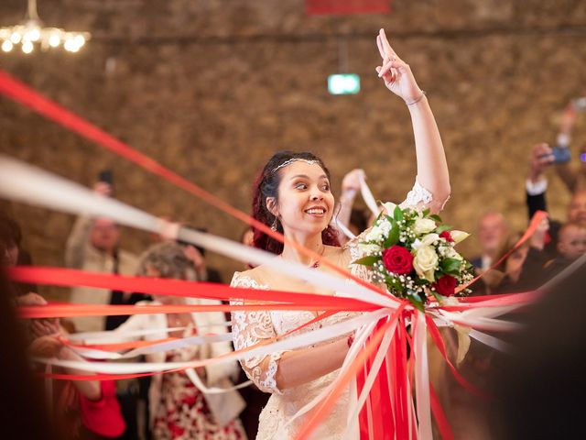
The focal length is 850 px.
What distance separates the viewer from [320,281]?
8.32 feet

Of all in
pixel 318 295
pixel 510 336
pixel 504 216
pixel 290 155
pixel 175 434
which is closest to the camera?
pixel 510 336

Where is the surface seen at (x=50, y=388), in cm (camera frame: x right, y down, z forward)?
(-94, 65, 330)

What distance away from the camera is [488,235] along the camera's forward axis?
561cm

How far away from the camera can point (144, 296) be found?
533 cm

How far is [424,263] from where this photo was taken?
2.52 metres

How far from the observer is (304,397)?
2871mm

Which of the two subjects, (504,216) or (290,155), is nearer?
(290,155)

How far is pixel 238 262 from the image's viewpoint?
28.2 feet

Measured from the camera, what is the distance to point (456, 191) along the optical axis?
8.88 metres

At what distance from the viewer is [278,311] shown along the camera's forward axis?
2893mm

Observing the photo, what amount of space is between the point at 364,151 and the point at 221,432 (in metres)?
4.84

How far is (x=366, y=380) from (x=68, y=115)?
137cm

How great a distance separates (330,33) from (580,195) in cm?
490

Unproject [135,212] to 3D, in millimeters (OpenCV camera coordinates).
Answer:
(-365, -18, 1985)

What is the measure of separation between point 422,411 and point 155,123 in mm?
6774

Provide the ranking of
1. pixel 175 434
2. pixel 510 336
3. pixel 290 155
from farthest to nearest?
1. pixel 175 434
2. pixel 290 155
3. pixel 510 336

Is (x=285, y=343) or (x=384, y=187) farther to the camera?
(x=384, y=187)

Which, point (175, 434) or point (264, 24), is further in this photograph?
point (264, 24)

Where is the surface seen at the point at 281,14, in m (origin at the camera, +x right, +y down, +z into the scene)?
(-0.12, -2.17, 8.99)

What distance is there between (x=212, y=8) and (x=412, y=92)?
6638 millimetres

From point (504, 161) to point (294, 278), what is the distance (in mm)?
6365

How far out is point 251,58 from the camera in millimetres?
9023
